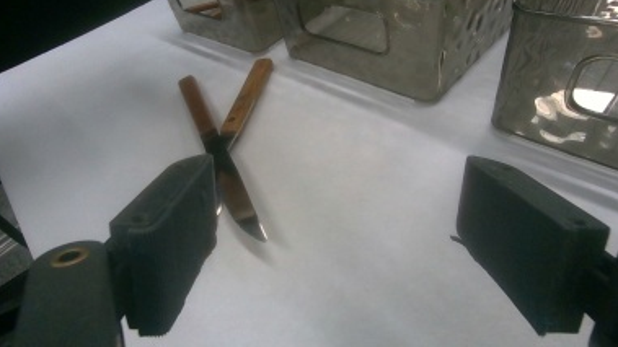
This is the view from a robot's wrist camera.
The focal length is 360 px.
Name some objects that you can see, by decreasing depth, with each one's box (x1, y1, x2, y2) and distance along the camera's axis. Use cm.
- wooden handle knife: [220, 59, 272, 138]; 30.5 cm
- wooden handle knife: [179, 77, 219, 140]; 26.7 cm

